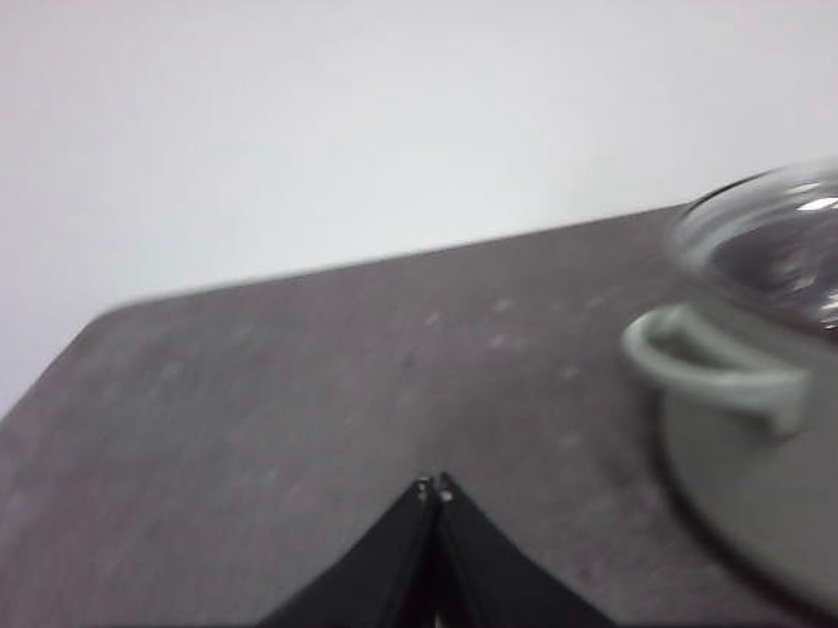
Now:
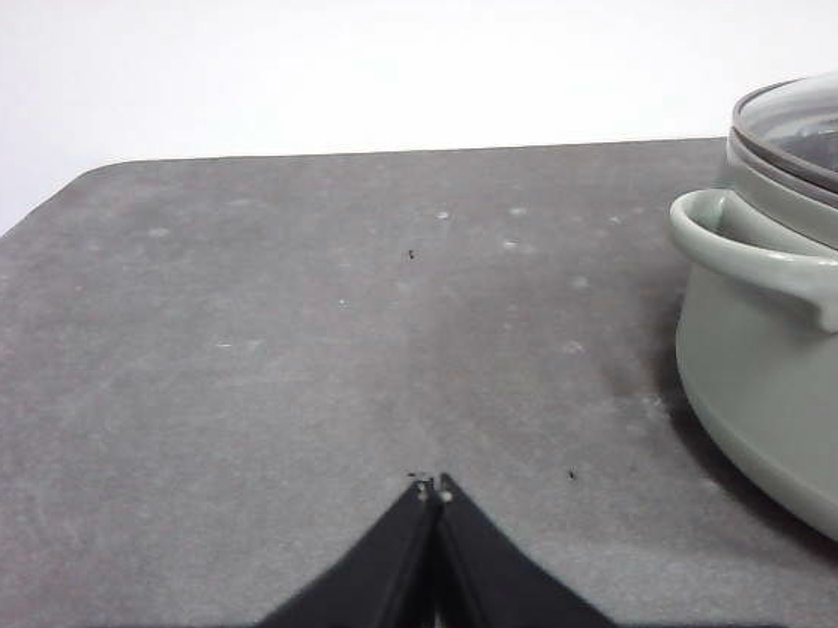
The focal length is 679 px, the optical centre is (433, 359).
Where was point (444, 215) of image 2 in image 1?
[434, 318]
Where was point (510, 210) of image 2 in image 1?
[496, 305]
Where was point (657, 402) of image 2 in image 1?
[656, 488]
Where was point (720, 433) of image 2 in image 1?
[713, 521]
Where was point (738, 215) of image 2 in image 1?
[688, 332]
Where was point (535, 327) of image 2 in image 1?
[533, 424]
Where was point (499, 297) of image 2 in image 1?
[496, 397]
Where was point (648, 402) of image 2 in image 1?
[648, 489]
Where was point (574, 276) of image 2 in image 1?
[563, 366]
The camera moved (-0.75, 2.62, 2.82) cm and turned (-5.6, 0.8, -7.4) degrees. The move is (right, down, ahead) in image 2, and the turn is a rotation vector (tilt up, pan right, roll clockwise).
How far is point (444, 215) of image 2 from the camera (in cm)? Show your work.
In image 1: (434, 318)
Lens distortion: small
With the camera's turn undone = (434, 318) rotated by (5.6, -0.8, 7.4) degrees = (434, 251)
Disparity in y = 251 − 215 = 36 px
Pixels from centre = 251 − 359 = -108 px
Depth = (focal length × move down − pixels from centre × move ahead) / disparity = (679 × 2.62 − (-108) × 2.82) / 36 = (1778.98 − (-304.56)) / 36 = 2083.54 / 36 = 57.9 cm
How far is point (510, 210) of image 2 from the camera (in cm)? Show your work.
In image 1: (496, 305)
Lens distortion: small
With the camera's turn undone = (496, 305) rotated by (5.6, -0.8, 7.4) degrees = (498, 246)
Disparity in y = 246 − 210 = 36 px
Pixels from centre = 246 − 359 = -113 px
Depth = (focal length × move down − pixels from centre × move ahead) / disparity = (679 × 2.62 − (-113) × 2.82) / 36 = (1778.98 − (-318.66)) / 36 = 2097.64 / 36 = 58.3 cm
